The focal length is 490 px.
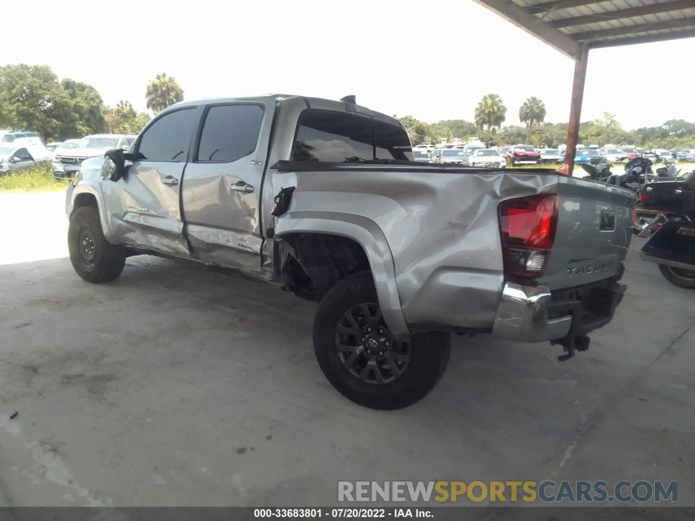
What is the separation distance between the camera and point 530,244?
7.80ft

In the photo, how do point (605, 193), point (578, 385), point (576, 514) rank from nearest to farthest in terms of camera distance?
point (576, 514) → point (605, 193) → point (578, 385)

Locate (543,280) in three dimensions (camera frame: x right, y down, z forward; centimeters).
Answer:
(99, 10, 248)

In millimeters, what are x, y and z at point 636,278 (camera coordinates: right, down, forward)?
(3780, 239, 6434)

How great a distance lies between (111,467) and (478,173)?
7.66 feet

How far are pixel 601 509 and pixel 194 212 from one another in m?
3.37

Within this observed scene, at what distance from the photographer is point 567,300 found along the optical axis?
269 cm

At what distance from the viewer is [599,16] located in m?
8.98

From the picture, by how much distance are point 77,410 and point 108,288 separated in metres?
2.61

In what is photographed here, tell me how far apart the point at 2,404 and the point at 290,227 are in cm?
204

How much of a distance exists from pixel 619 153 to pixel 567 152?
31370 millimetres

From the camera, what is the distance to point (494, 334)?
2479 mm

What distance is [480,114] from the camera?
79438 millimetres

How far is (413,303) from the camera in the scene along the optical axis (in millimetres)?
2590

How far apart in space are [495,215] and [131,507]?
7.07 ft

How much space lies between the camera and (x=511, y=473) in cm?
250

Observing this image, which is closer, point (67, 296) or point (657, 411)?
point (657, 411)

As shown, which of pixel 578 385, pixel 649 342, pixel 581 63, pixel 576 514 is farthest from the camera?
pixel 581 63

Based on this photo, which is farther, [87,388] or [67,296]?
[67,296]

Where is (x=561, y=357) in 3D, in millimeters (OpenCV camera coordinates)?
(1219, 552, 2801)

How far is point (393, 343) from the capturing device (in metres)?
2.89

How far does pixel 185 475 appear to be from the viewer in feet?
7.87

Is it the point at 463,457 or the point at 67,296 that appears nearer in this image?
the point at 463,457
